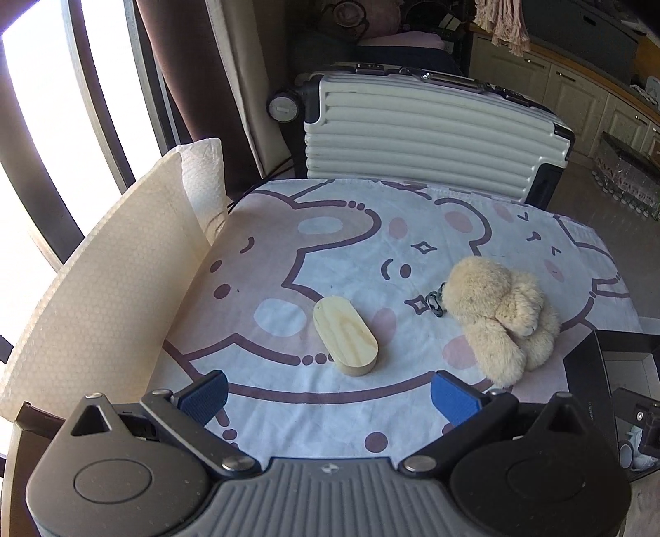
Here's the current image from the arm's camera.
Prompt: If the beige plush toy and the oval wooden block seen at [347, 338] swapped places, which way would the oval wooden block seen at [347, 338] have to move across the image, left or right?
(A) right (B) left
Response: (A) right

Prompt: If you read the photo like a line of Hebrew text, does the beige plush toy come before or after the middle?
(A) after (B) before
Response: (B) before

